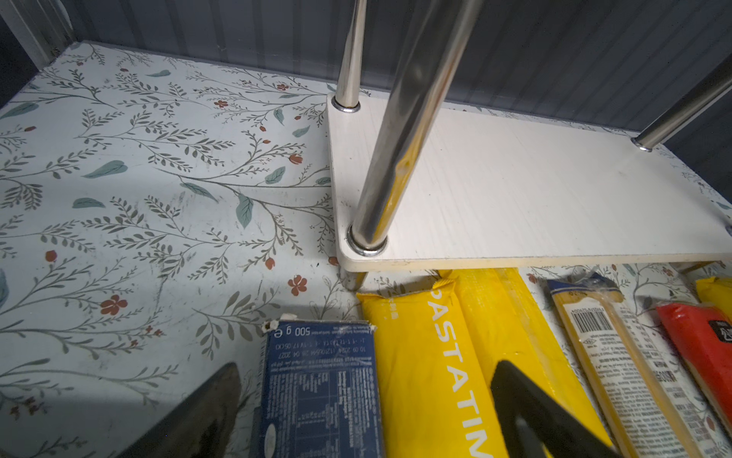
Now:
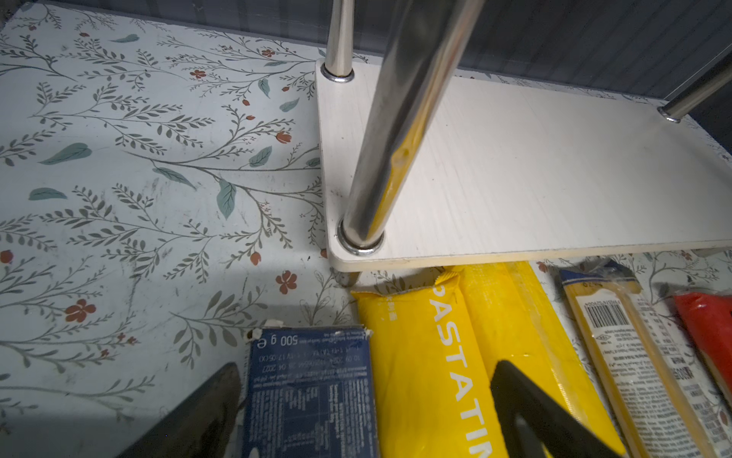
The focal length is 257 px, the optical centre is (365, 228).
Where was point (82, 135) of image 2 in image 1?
[119, 154]
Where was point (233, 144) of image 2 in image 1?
[251, 164]
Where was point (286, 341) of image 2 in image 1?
[300, 332]
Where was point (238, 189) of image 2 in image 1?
[255, 203]
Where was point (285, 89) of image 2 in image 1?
[297, 118]
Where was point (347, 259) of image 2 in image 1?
[356, 258]
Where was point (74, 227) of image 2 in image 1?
[110, 232]
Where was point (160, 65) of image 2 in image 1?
[188, 95]
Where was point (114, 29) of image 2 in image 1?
[149, 65]
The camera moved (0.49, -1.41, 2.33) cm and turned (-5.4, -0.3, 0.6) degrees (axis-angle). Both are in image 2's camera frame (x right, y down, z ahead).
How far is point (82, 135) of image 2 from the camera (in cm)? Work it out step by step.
In image 1: (119, 154)
Lens distortion: small
Without the rotation = (119, 154) rotated by (5.4, 0.3, -0.6) degrees = (113, 130)
Shift in x = 113 - 82 = 31 px
Pixels from centre = 113 - 365 = -252 px
Depth = (focal length × move right - pixels from centre × move ahead) / shift = (257 × 0.49 - (-252) × 2.33) / 31 = (125.93 - (-587.16)) / 31 = 713.09 / 31 = 23.0 cm
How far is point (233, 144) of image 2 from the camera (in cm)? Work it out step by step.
In image 1: (251, 164)
Lens distortion: small
Without the rotation = (251, 164) rotated by (5.4, 0.3, -0.6) degrees = (249, 139)
Shift in x = 249 - 233 = 16 px
Pixels from centre = 249 - 365 = -116 px
Depth = (focal length × move right - pixels from centre × move ahead) / shift = (257 × 0.49 - (-116) × 2.33) / 16 = (125.93 - (-270.28)) / 16 = 396.21 / 16 = 24.8 cm
